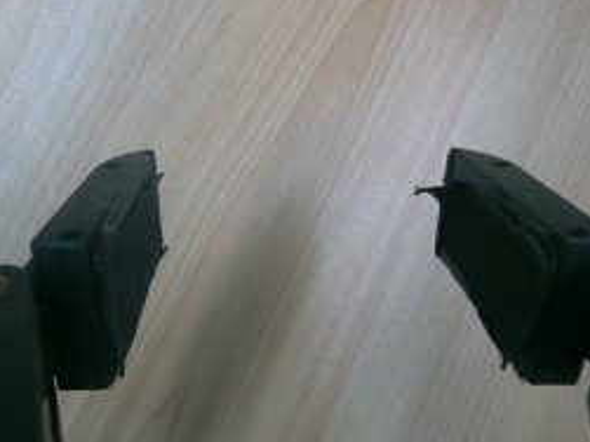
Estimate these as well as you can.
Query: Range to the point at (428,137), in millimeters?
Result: Its depth is about 162 mm.
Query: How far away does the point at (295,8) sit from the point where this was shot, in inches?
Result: Close to 6.2 in.
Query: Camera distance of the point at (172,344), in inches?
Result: Somewhere near 5.7 in.
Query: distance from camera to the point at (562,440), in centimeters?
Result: It's 16.5 cm away.
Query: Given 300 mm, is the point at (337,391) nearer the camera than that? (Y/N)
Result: Y
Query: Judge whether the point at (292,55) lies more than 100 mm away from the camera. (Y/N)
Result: Y
